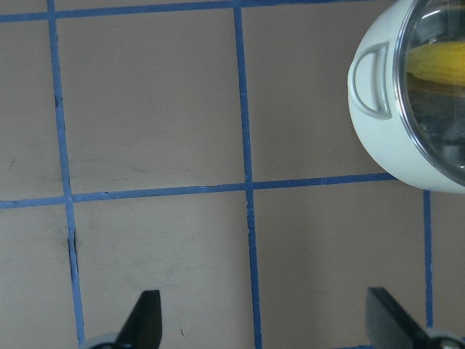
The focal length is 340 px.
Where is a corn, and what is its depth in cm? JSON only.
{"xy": [438, 62], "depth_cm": 35.9}
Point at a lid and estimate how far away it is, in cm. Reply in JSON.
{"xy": [430, 46], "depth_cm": 36.3}
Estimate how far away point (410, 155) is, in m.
0.334
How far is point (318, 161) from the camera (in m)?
0.448
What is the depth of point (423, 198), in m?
0.454
